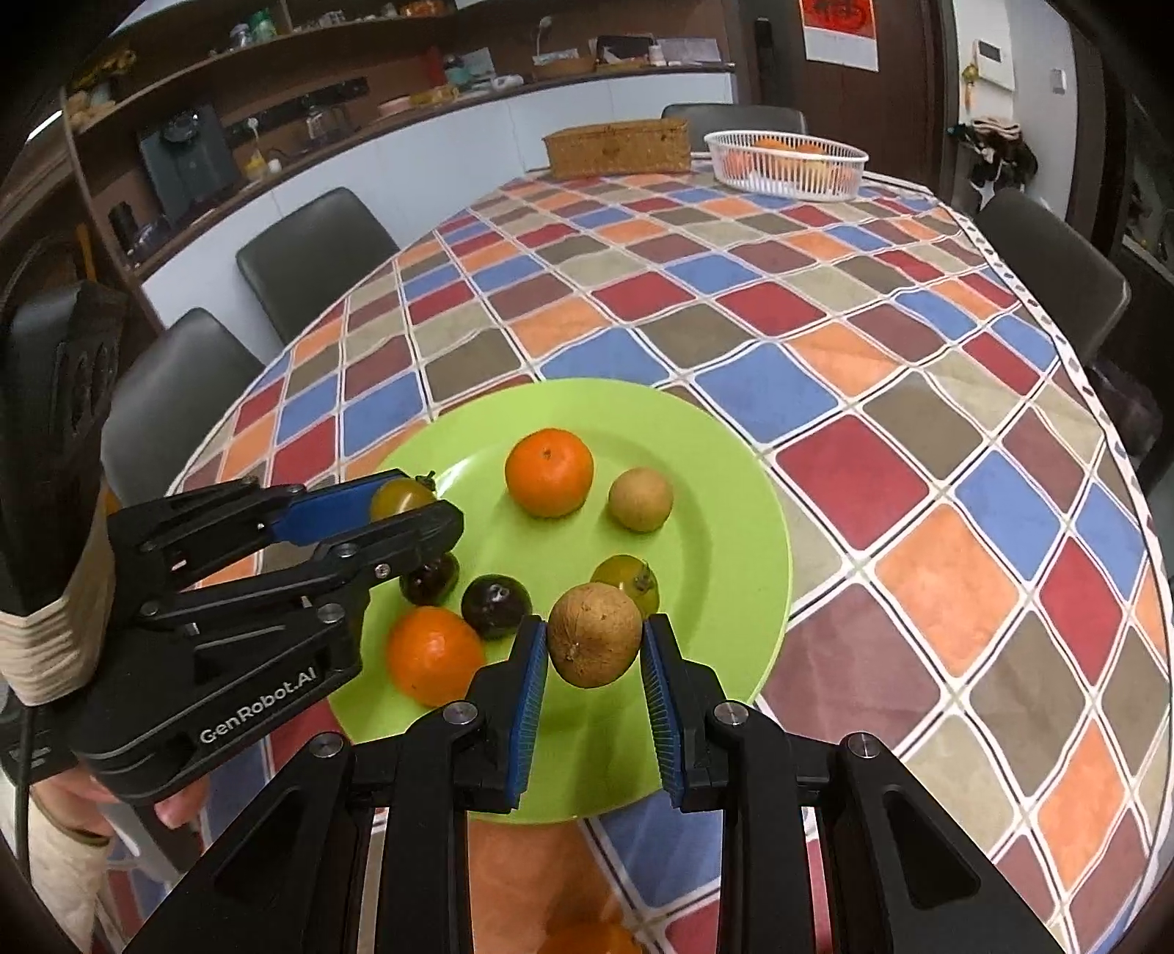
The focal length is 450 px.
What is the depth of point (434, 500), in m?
0.159
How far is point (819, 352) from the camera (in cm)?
26.6
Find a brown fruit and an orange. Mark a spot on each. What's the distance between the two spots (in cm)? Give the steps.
Brown fruit: pixel (593, 630), depth ~ 10.6 cm
Orange: pixel (548, 465), depth ~ 19.4 cm
Gap across the image ~ 5.1 cm
Depth gap = 19.4 - 10.6 = 8.8 cm
Total distance = sqrt(gap across the image**2 + depth gap**2) = sqrt(5.1**2 + 8.8**2) = 10.2 cm
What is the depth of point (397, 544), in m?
0.128
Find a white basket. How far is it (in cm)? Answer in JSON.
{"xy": [748, 166], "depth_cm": 49.7}
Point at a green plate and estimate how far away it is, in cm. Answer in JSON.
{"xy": [719, 558], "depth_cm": 17.7}
